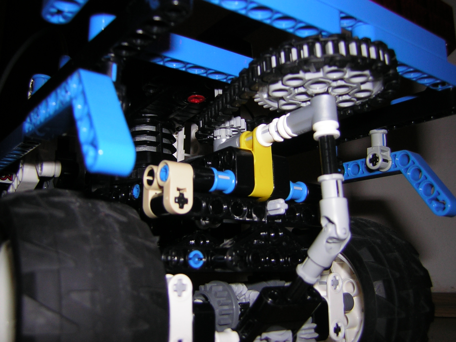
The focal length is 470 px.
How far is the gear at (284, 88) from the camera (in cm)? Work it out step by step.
Edges: (199, 115), (399, 77)
Physical span ≈ 6.7 cm
Span in pixels = √((399 - 199)² + (115 - 77)²) = 204 px
Distance = focal length · physical span / span in pixels = 470 · 6.7 / 204 = 15.4 cm
